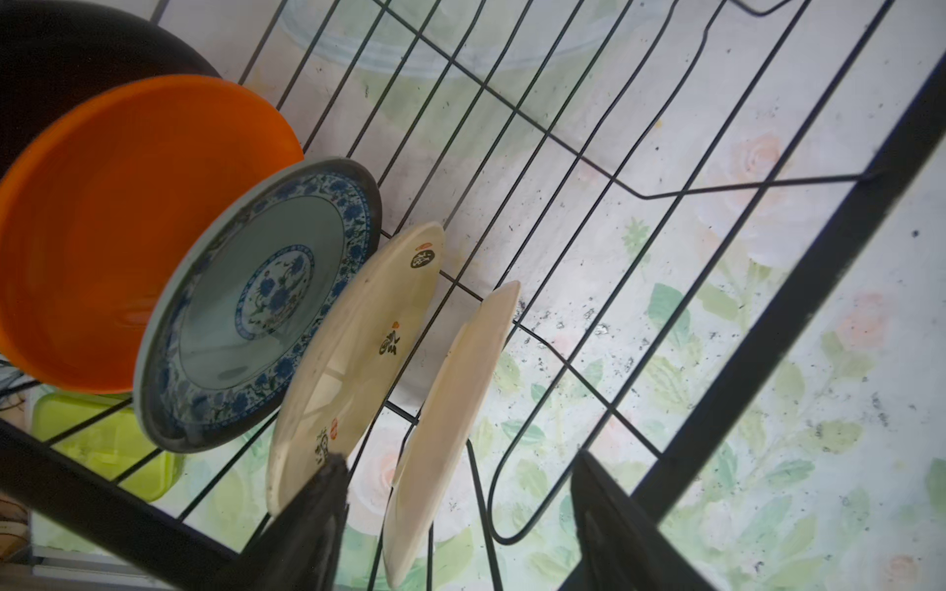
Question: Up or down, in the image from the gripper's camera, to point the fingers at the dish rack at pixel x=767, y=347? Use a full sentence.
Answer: In the wrist camera frame, the gripper points at the dish rack at pixel x=767, y=347 by going up.

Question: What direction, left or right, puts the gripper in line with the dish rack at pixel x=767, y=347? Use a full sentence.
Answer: From the hand's current position, the dish rack at pixel x=767, y=347 is to the right.

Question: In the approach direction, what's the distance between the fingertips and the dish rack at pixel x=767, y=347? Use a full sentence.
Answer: The approach depth from the fingertips to the dish rack at pixel x=767, y=347 is about 2.9 cm.

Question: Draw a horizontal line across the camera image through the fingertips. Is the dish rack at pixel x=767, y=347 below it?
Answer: No.

